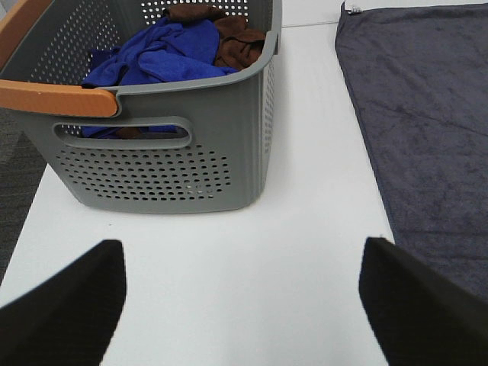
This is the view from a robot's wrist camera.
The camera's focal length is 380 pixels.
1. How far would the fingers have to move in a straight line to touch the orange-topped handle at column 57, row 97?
23.7 cm.
